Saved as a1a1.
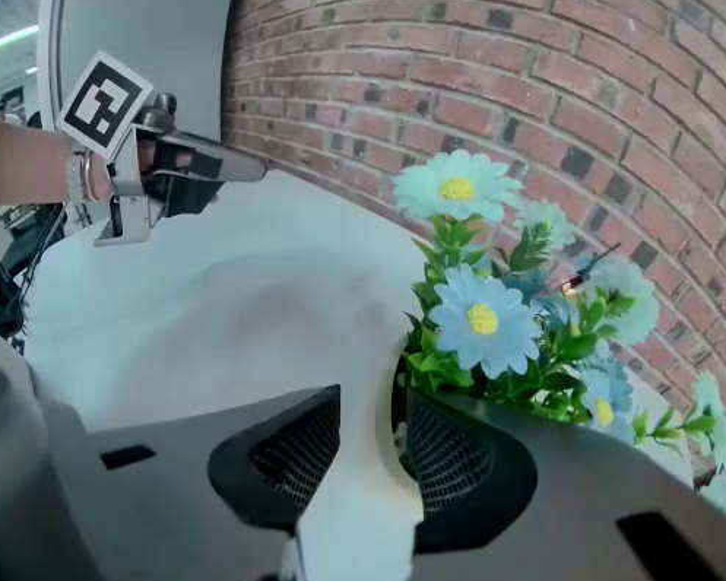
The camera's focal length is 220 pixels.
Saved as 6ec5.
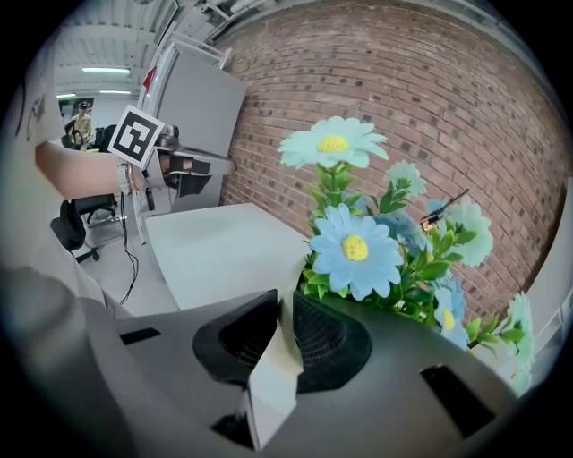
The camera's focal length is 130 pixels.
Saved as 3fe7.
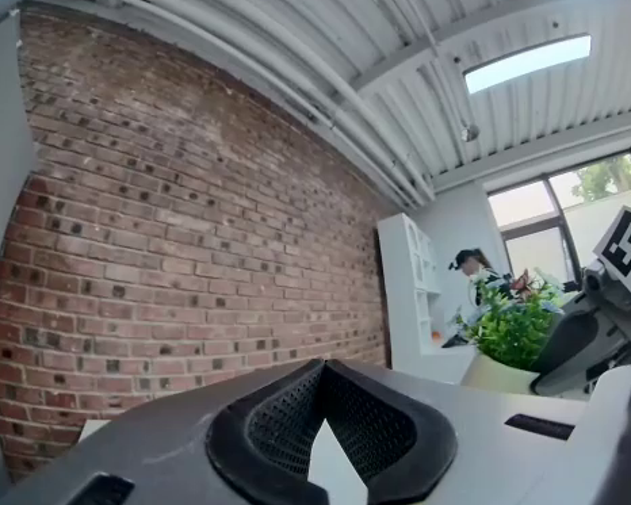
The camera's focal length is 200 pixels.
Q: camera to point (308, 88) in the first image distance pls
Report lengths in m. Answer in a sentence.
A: Point (308, 88) in the first image sits about 0.403 meters away.
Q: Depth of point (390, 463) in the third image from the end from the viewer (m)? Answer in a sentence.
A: I'd estimate 0.158 meters.
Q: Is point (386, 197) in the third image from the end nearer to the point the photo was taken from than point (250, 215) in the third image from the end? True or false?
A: False.
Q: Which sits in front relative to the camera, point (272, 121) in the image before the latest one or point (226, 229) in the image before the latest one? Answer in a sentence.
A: Point (226, 229) in the image before the latest one is closer to the camera.
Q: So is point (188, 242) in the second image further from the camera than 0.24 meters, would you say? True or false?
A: True.
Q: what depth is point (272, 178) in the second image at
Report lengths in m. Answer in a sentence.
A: It's roughly 0.766 meters from the lens.
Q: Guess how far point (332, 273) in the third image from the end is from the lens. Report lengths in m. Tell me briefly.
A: Approximately 0.299 meters.
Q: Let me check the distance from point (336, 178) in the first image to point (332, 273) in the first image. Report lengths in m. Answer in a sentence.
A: The distance is about 0.312 meters.
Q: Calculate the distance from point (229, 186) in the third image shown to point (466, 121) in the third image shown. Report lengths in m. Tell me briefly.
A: About 2.293 meters.
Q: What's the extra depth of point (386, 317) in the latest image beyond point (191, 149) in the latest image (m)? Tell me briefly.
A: 0.849 meters more distance.
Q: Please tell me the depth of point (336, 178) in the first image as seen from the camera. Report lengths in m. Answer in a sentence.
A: It's about 0.492 meters away.
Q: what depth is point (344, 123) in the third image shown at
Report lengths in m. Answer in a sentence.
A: Its depth is about 1.404 meters.
